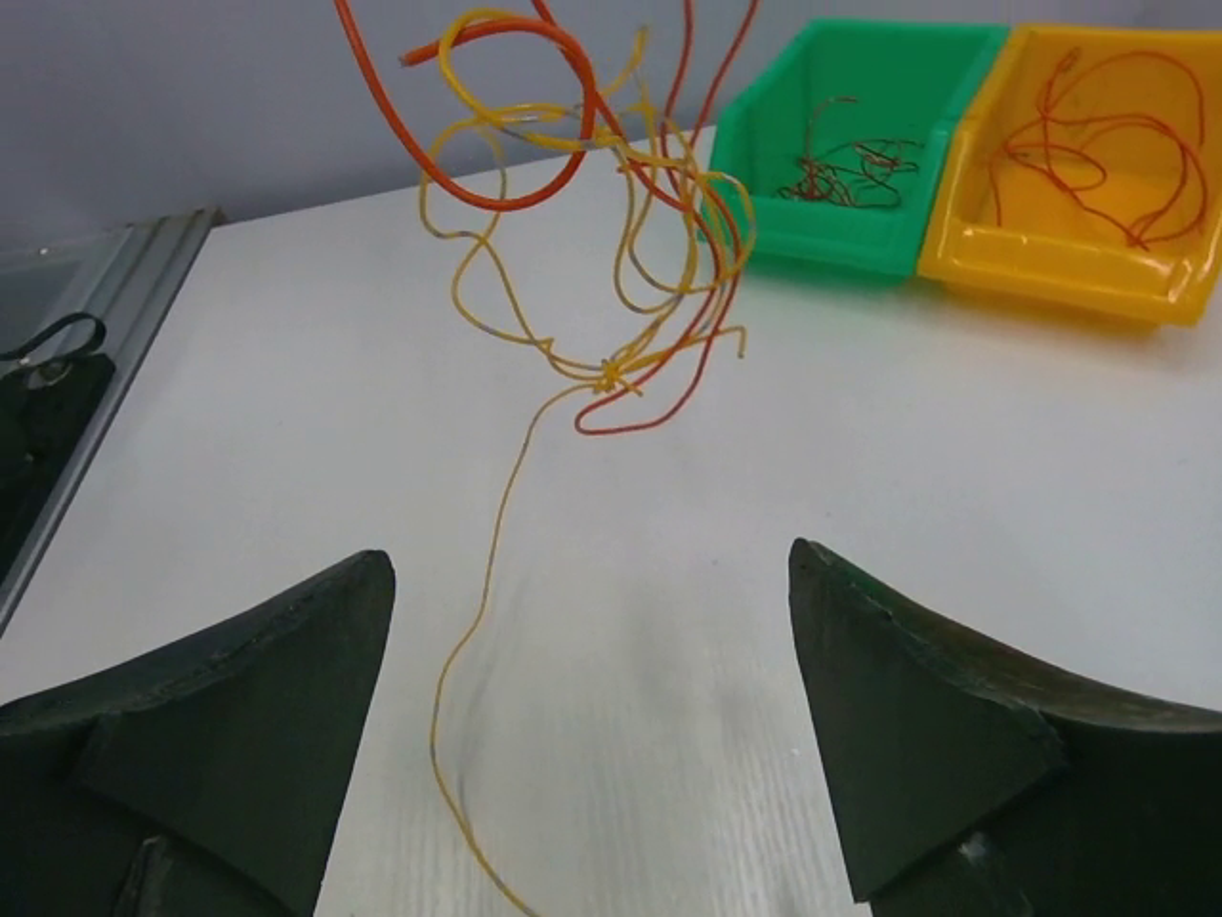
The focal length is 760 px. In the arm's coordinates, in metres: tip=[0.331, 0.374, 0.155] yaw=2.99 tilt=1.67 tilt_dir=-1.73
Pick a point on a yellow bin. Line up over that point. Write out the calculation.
Yellow bin: at (1079, 195)
Where the gripper would land: (645, 822)
Gap right in the picture: about 0.268 m
Gap up in the picture: about 0.324 m
Picture right, in the arm's axes = (cos(yaw), sin(yaw)) = (cos(2.99), sin(2.99)) = (-0.989, 0.151)
Picture up, in the arm's axes = (-sin(yaw), cos(yaw)) = (-0.151, -0.989)
Move = gap right * picture right + gap up * picture up = 0.268 * (-0.989, 0.151) + 0.324 * (-0.151, -0.989) = (-0.314, -0.280) m
Goal = tip + move = (0.331, 0.374) + (-0.314, -0.280) = (0.017, 0.094) m
Distance to move = sqrt((-0.314)^2 + (-0.280)^2) = 0.421 m
Already lined up (within 0.02 m)? 0.421 >= 0.02, so no
